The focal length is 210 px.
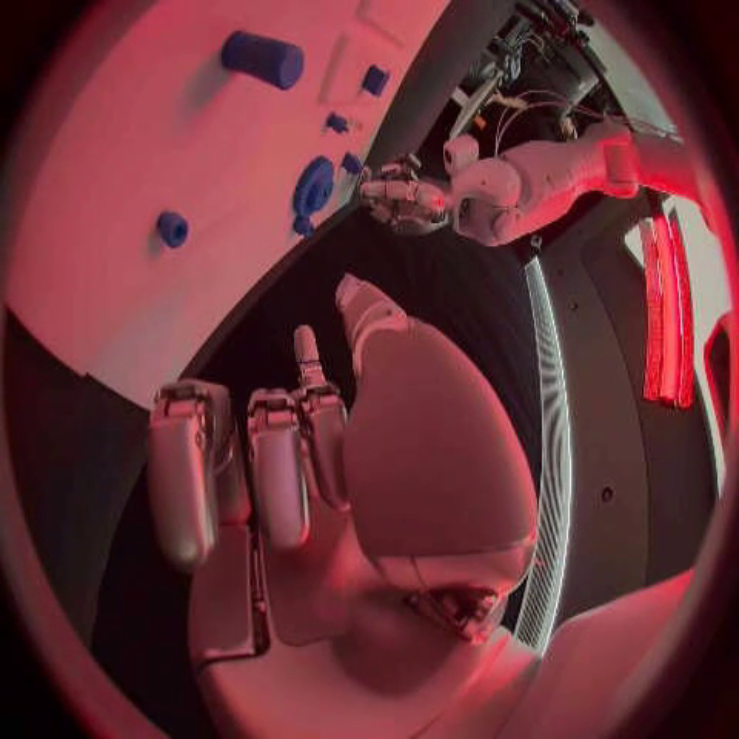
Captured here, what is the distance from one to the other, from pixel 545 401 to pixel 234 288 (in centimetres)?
173.3

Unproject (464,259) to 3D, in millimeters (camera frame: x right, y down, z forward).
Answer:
(663, -583, 1216)

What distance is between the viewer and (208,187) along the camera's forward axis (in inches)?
3.18

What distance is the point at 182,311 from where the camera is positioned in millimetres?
125

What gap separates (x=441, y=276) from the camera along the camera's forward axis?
1033 mm

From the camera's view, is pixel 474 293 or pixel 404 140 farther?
pixel 474 293

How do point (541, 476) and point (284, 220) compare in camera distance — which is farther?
point (541, 476)

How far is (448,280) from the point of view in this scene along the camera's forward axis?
105.1 centimetres

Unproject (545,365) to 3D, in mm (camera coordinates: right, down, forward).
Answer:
(1399, -20, 1239)

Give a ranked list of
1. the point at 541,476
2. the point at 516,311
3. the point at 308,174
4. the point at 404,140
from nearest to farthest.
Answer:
the point at 308,174, the point at 404,140, the point at 541,476, the point at 516,311

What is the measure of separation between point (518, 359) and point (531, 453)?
1.625 ft

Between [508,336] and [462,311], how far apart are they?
0.47 meters

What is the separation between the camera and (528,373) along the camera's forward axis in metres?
1.18

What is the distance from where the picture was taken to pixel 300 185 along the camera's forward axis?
6.84 inches

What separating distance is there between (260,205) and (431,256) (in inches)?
43.21

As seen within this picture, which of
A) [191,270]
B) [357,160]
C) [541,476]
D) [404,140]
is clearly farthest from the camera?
[541,476]

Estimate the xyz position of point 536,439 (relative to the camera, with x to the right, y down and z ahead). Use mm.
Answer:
(1103, 363, 1029)

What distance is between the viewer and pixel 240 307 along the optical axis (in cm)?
22.3

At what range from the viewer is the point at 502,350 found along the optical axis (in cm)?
109.6

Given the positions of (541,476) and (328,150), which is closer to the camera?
(328,150)

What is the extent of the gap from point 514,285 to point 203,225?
208.0 centimetres

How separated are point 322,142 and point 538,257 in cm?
265.2

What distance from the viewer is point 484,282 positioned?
1.24 m
